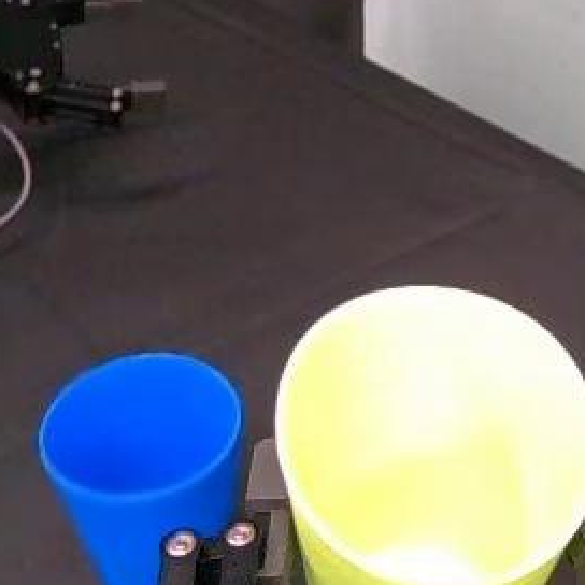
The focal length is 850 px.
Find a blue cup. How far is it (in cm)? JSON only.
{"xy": [138, 437], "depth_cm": 31.2}
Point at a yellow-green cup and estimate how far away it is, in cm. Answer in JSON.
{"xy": [435, 416], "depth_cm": 18.7}
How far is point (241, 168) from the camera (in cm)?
57.1
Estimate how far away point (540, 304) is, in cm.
46.6
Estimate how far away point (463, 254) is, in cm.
50.1
